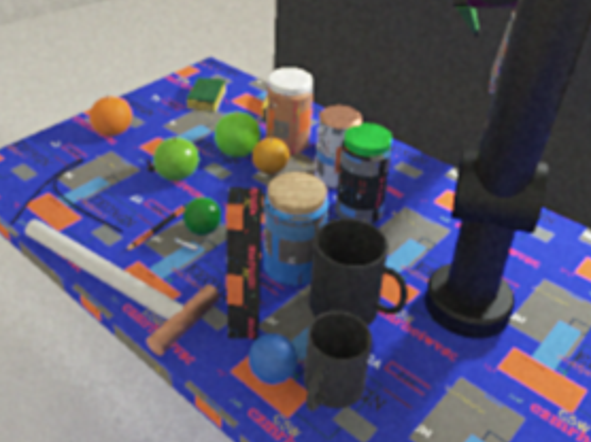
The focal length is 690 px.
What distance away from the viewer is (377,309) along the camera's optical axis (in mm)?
898

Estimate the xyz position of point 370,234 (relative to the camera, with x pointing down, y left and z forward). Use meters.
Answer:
(0.017, -0.096, 0.900)

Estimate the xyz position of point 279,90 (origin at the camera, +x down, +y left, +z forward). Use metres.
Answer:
(-0.214, 0.026, 1.120)

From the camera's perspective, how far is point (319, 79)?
160.9 centimetres

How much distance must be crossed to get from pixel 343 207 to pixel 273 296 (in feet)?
0.629

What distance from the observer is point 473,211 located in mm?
796

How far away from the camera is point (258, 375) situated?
0.809 m

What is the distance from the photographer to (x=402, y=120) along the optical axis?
1505 mm

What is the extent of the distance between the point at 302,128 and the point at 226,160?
0.142m

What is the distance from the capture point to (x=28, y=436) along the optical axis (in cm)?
159.3

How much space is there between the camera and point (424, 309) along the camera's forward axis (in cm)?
93.9

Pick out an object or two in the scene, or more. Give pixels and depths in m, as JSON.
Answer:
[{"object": "box", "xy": [243, 262], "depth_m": 0.799}, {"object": "jar", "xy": [364, 173], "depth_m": 0.994}, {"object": "hammer", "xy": [132, 287], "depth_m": 0.907}]

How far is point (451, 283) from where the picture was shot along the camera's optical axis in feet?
2.958

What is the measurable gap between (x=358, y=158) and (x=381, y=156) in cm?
3.3

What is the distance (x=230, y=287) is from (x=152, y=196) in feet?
1.082
